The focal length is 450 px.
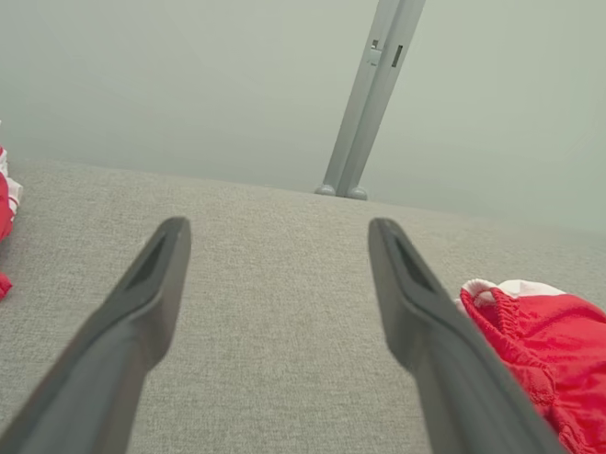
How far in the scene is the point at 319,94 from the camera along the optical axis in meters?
0.73

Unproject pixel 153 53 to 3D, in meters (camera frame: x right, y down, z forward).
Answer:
(-0.222, -0.257, 0.637)

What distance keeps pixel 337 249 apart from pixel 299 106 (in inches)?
16.14

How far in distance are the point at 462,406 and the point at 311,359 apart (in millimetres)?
211

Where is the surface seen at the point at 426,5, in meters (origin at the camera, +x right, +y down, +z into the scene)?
(0.191, -0.344, 0.698)

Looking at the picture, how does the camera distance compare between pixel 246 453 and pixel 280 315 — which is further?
pixel 280 315

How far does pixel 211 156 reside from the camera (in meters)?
0.74

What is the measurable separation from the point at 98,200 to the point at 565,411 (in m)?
0.35

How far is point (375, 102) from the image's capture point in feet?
2.51

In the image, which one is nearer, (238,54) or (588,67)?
(238,54)

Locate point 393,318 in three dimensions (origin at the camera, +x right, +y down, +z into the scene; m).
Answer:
(0.017, 0.017, 0.088)

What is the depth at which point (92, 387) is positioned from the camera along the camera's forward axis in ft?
0.21

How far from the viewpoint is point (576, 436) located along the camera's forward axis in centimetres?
23.8

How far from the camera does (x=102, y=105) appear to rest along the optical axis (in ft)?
2.16

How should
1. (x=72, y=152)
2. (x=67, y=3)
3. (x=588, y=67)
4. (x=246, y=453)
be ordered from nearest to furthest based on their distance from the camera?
(x=246, y=453), (x=67, y=3), (x=72, y=152), (x=588, y=67)

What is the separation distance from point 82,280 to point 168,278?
8.79 inches

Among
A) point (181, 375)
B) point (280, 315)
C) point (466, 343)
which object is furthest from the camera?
point (280, 315)

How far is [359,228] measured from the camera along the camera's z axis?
436 mm

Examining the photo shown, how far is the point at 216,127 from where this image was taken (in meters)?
0.72

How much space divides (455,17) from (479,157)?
268mm

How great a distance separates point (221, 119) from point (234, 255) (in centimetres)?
43.1

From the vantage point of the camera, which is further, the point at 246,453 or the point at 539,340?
the point at 539,340

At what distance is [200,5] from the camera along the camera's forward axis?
616 millimetres
